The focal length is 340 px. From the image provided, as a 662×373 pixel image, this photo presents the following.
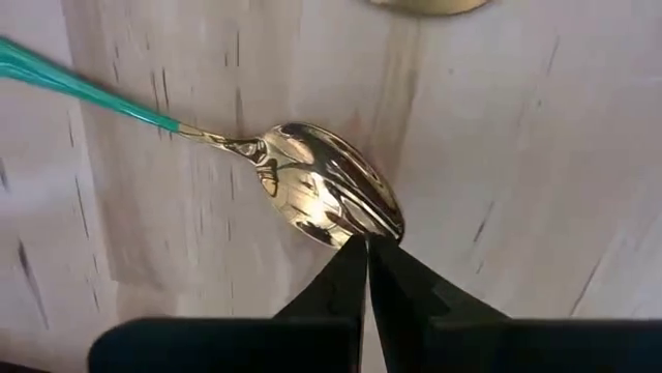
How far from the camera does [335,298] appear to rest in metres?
0.06

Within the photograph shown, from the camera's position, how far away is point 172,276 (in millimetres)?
166

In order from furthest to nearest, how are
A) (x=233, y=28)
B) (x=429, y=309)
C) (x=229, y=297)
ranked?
(x=229, y=297)
(x=233, y=28)
(x=429, y=309)

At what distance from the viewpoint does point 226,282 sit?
16.4 centimetres

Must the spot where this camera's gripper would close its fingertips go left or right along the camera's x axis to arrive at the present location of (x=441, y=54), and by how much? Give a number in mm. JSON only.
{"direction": "right", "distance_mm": 26}

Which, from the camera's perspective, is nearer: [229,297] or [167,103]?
[167,103]

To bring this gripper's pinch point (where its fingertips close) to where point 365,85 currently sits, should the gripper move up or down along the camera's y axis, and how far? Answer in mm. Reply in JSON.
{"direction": "up", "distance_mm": 55}

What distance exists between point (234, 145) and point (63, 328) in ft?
0.54

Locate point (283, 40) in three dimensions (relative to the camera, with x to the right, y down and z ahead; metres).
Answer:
(-0.017, -0.051, 0.117)

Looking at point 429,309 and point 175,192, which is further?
point 175,192

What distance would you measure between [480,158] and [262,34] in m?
0.09

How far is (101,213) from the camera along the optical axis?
157mm

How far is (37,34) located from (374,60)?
128 millimetres

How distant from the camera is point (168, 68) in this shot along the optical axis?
0.412 ft

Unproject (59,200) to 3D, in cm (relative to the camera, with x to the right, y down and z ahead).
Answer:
(-12.9, 0.6, 15.7)

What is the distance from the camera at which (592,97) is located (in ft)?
0.37

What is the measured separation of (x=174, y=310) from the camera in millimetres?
176

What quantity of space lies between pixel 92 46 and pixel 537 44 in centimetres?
15.9

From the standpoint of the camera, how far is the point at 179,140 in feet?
0.45

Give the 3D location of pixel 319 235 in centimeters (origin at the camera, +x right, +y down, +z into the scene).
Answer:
(-0.5, 1.8, 12.7)

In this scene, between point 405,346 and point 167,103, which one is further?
point 167,103

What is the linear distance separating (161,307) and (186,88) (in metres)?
0.12

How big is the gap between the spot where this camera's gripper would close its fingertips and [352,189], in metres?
0.02

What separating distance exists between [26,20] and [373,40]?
130mm

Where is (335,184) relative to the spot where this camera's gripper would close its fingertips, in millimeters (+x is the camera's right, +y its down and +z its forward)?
(-9, -20, 9)

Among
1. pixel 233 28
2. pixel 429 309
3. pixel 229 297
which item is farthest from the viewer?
pixel 229 297

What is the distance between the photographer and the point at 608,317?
144 mm
